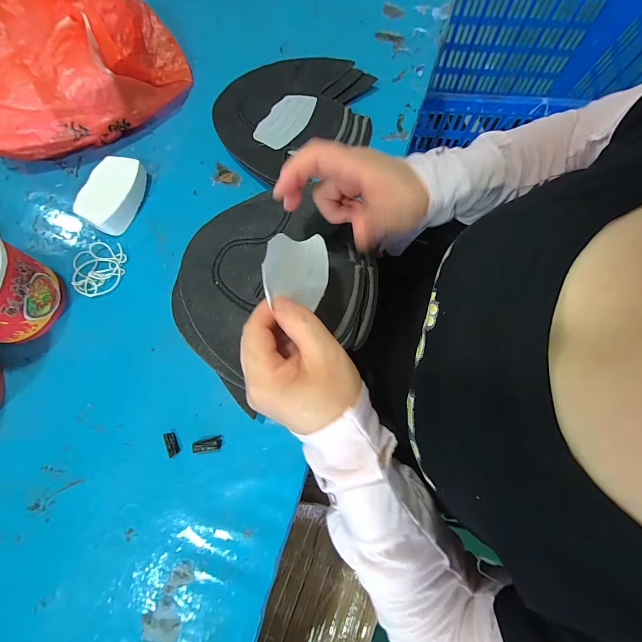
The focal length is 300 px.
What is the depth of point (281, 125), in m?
0.389
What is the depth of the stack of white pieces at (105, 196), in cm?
37.3
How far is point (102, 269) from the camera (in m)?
0.359
